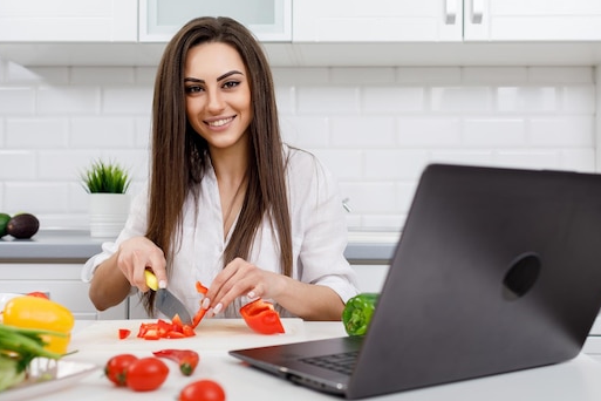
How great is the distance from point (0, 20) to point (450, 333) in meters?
2.10

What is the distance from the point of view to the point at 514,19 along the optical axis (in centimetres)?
237

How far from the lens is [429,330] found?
2.40 ft

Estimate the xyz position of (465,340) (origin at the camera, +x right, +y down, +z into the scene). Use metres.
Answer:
(0.17, 0.14, 0.78)

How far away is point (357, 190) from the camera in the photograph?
2754mm

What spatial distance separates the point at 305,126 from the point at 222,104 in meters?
1.02

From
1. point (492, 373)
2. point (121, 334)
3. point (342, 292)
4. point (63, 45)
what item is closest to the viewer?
point (492, 373)

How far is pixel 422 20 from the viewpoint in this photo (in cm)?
237

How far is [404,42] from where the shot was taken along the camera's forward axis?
2393 millimetres

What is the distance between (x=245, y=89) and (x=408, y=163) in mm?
1074

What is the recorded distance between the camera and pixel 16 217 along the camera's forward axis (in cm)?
232

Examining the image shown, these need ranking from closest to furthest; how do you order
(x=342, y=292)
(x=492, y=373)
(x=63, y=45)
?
(x=492, y=373) < (x=342, y=292) < (x=63, y=45)

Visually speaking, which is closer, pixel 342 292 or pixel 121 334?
pixel 121 334

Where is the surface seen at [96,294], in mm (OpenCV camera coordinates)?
(-473, 219, 1775)

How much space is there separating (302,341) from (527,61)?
1.93 m

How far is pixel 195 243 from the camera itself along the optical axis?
1830mm

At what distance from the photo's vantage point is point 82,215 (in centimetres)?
277

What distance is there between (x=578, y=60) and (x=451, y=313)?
85.3 inches

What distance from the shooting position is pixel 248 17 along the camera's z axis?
7.97 feet

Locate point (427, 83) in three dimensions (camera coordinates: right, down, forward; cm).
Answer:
(45, -42, 276)

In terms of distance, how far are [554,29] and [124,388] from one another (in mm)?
1992

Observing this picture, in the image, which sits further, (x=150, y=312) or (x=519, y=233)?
(x=150, y=312)

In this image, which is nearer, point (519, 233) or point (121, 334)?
point (519, 233)
